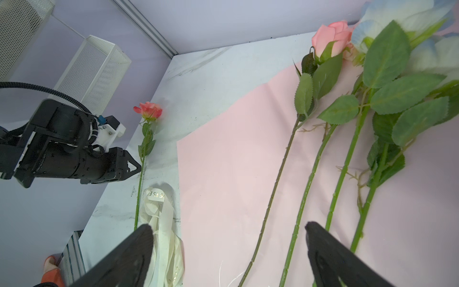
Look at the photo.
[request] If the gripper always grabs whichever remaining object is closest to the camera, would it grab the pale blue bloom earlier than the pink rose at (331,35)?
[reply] Yes.
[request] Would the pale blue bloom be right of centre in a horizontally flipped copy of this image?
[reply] No.
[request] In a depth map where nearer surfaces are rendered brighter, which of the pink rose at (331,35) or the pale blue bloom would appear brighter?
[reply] The pale blue bloom.
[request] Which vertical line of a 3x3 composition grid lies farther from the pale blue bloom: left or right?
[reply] Left.
